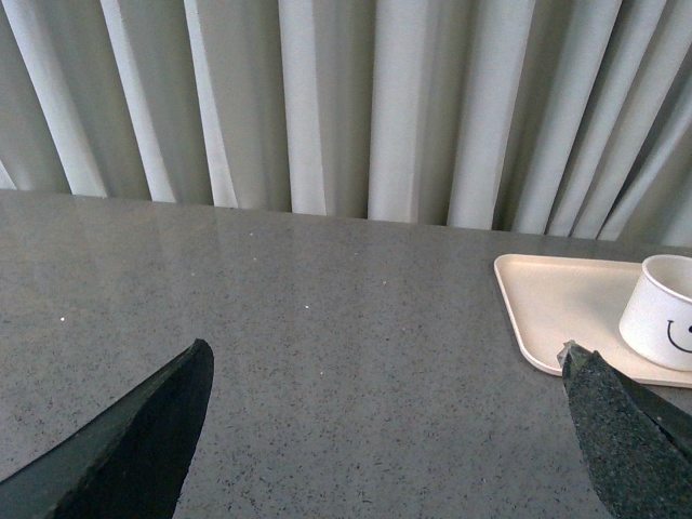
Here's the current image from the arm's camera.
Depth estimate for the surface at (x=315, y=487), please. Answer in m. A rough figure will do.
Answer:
0.32 metres
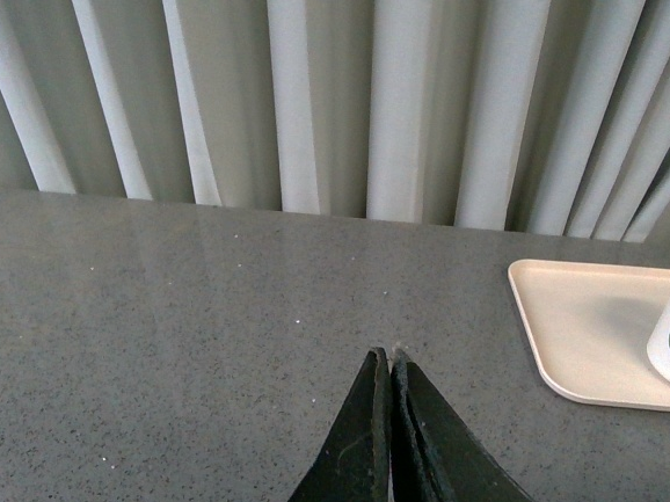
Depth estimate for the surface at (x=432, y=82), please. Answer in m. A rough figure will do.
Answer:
0.56 metres
